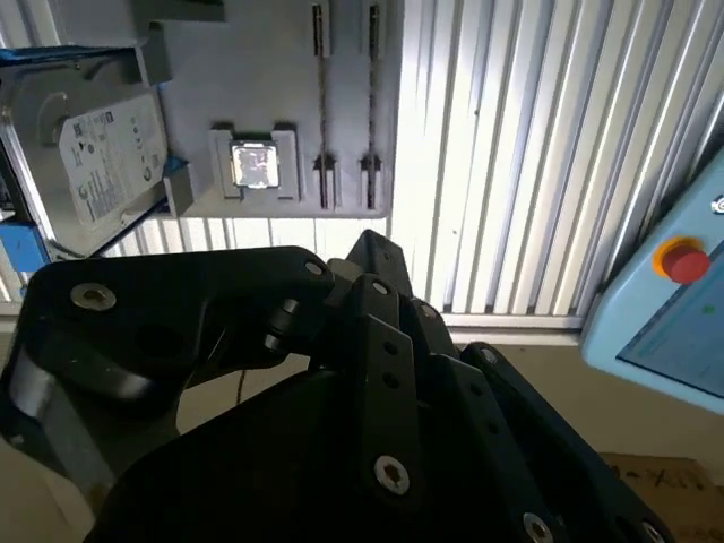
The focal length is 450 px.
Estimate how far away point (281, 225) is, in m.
0.38
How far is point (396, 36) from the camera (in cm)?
30.5
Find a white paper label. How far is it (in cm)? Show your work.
Position in the image: (111, 146)
Edge pixels: (101, 109), (129, 203)
Size in the image = sqrt((129 - 101)**2 + (203 - 109)**2) = 98 px
Actual size ~ 5.8 cm
Depth = focal length * actual size / size in the image = 450 * 5.8 / 98 = 26.6 cm
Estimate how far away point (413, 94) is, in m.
0.33
